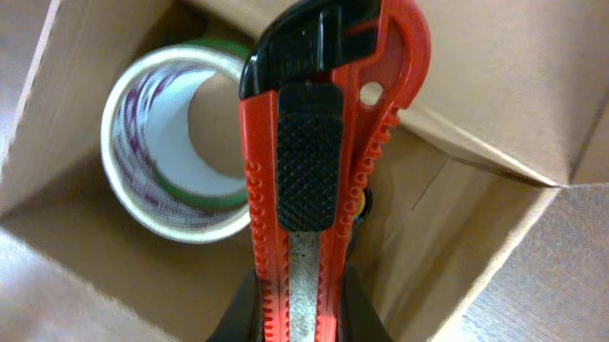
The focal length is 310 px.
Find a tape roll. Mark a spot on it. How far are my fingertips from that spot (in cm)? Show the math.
Where the fingertips would meet: at (301, 283), depth ≈ 9.5 cm
Tape roll: at (159, 82), depth ≈ 16.4 cm
Forward = object depth - fingertip depth = 16.4 - 9.5 = 6.9 cm
Right of the fingertips ≈ -7.6 cm
Down from the fingertips ≈ -8.2 cm
Distance = √(forward² + right² + down²) = √(6.9² + (-7.6)² + (-8.2)²) = 13.1 cm
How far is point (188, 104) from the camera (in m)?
0.22
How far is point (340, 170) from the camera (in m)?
0.07
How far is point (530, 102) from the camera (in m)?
0.11
